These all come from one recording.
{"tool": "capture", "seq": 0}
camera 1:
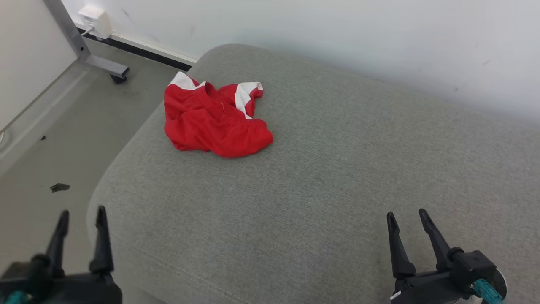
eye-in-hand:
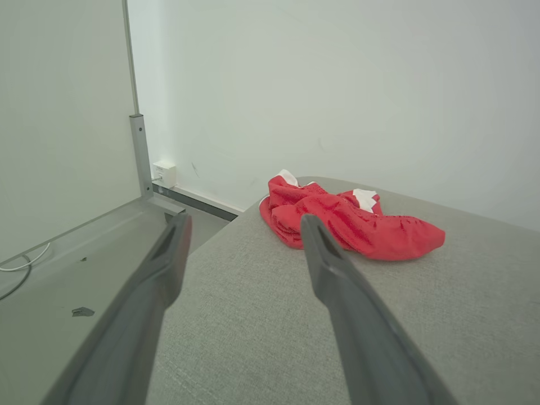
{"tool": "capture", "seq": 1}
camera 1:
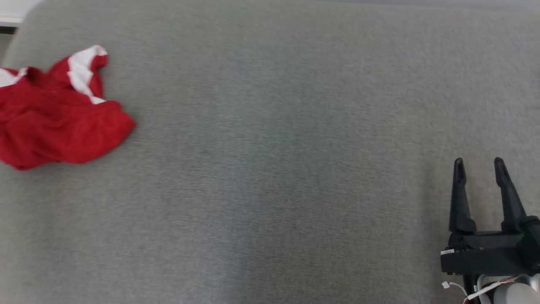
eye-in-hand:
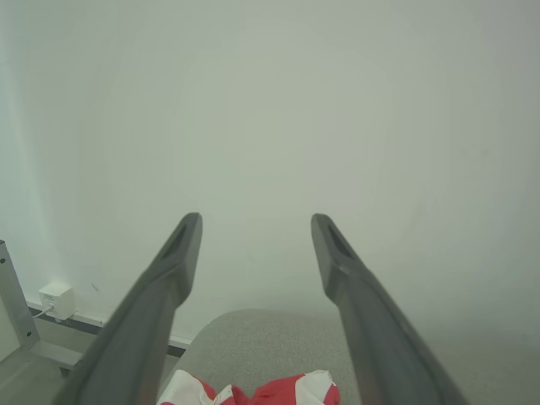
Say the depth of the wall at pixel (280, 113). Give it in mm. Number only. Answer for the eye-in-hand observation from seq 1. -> 506
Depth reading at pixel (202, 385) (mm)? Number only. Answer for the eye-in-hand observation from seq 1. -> 266
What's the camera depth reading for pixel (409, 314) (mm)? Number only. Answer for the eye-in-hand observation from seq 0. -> 282
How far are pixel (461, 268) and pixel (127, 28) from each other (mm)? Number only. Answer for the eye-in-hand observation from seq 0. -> 1014
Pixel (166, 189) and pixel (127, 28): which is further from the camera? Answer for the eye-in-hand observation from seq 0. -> pixel (166, 189)
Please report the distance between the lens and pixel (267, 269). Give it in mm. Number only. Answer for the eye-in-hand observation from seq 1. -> 584
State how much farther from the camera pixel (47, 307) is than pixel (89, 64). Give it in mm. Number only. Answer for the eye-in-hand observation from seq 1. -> 165
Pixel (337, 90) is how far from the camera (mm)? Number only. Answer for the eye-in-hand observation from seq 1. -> 478
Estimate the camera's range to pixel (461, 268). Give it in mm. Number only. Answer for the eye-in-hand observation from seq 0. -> 344
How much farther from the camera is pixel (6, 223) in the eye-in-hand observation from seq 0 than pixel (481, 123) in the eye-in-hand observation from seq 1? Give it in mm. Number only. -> 166
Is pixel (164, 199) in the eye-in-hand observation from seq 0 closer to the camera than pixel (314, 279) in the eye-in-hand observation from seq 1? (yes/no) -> no
